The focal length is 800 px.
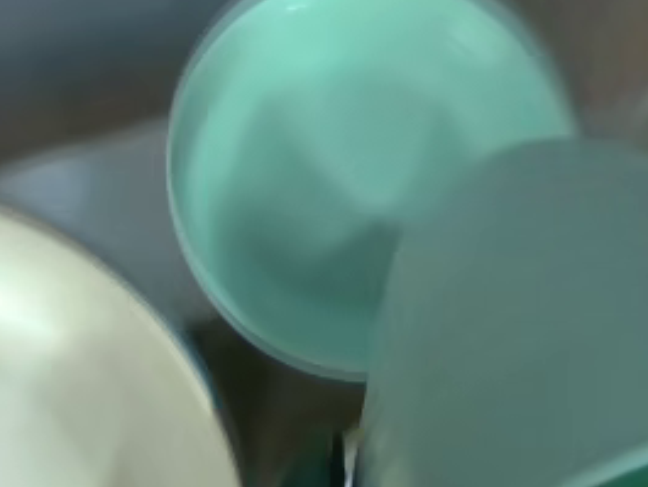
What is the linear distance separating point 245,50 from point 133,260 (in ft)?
0.302

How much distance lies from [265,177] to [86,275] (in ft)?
0.250

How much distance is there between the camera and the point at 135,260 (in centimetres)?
28.8

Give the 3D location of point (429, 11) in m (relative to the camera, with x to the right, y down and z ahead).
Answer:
(0.033, -0.073, 0.243)

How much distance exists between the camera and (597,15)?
0.315m

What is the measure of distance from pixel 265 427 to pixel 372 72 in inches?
5.14

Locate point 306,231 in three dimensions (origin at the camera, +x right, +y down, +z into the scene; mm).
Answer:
(-5, -5, 274)

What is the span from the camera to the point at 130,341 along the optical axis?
22.5cm

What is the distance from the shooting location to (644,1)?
0.319 meters

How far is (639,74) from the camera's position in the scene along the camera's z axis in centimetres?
31.7

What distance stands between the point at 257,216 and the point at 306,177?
0.022 meters

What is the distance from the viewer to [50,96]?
294mm

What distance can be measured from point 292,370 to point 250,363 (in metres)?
0.015

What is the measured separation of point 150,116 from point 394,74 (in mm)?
92

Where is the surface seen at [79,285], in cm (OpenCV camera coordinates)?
(-6.7, 1.1, 22.3)

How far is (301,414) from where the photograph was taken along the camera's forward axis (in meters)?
0.288

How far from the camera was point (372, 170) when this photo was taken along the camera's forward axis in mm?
279

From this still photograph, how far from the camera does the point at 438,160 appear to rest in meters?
0.280
